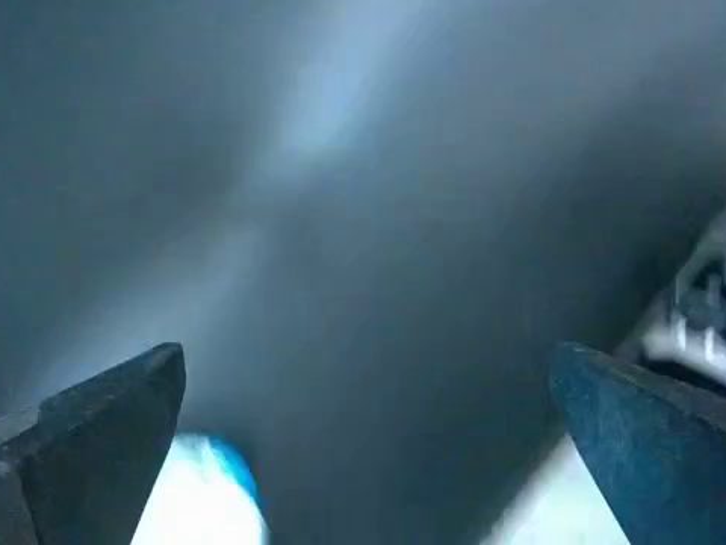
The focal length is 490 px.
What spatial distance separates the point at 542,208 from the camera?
32.0cm

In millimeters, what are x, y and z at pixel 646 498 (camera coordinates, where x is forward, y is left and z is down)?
(83, -46, 37)

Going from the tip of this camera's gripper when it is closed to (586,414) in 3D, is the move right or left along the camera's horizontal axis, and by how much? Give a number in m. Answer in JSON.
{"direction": "right", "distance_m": 0.041}

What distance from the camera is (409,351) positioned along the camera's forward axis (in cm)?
31.7

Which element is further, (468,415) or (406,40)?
(468,415)

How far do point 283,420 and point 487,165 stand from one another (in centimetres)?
20.0

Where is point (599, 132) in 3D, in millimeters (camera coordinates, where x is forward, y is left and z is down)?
(319, -148, -88)

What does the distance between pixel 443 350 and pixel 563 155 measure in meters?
0.144

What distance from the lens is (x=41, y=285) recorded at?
0.244 m

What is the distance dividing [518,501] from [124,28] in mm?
402

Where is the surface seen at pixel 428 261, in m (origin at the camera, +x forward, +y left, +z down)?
(0.306, -0.040, -0.007)

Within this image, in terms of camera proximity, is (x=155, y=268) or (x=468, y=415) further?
(x=468, y=415)

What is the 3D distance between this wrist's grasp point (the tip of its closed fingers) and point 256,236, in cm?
17.7

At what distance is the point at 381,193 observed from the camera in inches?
11.26

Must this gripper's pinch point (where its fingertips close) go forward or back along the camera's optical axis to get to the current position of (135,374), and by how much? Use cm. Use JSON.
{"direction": "back", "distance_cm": 2.7}

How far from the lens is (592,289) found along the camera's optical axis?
13.68 inches

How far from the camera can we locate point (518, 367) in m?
0.345

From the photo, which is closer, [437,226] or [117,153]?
[117,153]

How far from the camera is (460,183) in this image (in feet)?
0.982

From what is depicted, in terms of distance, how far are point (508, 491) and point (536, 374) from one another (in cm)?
9.5

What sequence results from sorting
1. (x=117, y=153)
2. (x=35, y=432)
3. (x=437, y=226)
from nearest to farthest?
(x=35, y=432), (x=117, y=153), (x=437, y=226)

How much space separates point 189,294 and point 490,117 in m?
0.202

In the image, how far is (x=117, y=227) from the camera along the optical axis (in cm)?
24.8

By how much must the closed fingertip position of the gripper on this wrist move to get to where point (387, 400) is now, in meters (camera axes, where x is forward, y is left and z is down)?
(0.212, -0.014, 0.063)

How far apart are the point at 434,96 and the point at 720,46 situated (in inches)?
7.91

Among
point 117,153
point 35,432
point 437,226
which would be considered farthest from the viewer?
point 437,226

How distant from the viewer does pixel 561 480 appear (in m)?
0.385
